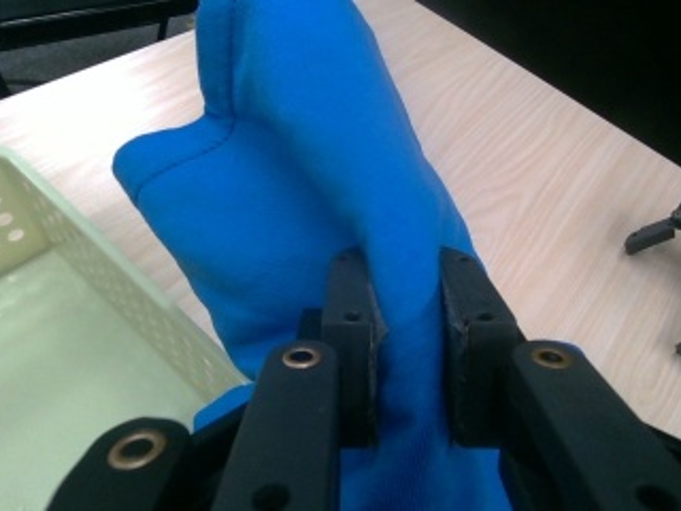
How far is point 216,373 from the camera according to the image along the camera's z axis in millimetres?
224

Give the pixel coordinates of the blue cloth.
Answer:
(309, 192)

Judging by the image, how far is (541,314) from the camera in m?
0.35

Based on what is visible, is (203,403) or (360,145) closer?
(360,145)

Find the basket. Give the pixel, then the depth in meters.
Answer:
(1, 245), 0.290 meters

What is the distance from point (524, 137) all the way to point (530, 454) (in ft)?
1.51

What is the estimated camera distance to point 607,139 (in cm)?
49.4

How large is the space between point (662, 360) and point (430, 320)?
1.167 ft

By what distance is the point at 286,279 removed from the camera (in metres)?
0.13

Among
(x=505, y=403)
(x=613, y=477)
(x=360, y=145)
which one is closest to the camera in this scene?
(x=613, y=477)

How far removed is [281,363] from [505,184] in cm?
40.2

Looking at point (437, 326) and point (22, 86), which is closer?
point (437, 326)

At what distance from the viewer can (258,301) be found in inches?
5.27

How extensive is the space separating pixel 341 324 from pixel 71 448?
24.7cm

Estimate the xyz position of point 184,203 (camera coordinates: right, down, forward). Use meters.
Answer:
(-0.045, -0.015, 0.135)

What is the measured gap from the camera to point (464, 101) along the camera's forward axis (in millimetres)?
488

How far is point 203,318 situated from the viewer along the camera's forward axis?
0.31m

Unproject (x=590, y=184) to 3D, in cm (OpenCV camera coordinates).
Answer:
(24.8, -7.1, 44.8)

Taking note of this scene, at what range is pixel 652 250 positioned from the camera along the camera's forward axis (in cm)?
41.2
